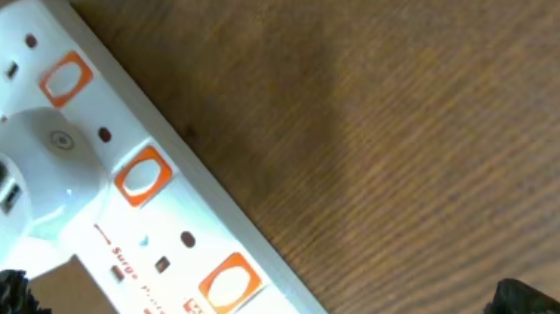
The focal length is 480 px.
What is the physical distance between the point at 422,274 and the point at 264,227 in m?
0.06

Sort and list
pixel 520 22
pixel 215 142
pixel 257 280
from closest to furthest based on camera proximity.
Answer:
1. pixel 520 22
2. pixel 257 280
3. pixel 215 142

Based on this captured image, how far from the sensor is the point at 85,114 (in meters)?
0.20

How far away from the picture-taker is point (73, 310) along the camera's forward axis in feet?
0.84

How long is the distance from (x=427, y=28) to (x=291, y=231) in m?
0.09

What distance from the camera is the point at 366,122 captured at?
17.9cm

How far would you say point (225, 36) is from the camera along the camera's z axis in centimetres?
19.5

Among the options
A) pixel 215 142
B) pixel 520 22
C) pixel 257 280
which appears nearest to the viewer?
pixel 520 22

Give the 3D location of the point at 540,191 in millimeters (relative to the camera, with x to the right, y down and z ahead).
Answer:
(85, 11, 161)

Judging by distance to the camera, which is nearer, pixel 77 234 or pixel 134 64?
pixel 77 234

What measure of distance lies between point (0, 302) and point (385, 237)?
0.436 feet

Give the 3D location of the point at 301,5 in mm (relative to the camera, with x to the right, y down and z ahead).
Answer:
(8, -58, 180)

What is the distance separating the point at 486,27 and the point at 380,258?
91 millimetres

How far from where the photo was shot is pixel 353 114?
0.592 feet

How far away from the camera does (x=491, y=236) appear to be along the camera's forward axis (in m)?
0.17

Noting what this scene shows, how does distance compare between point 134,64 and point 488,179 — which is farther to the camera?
point 134,64

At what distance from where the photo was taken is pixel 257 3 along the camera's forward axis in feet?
0.61

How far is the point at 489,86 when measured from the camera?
6.34 inches

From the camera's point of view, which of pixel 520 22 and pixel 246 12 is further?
pixel 246 12

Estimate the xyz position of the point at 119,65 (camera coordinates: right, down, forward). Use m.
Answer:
(-0.072, -0.041, 0.210)

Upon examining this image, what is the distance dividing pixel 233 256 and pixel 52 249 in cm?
7.0

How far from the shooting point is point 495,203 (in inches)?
6.57
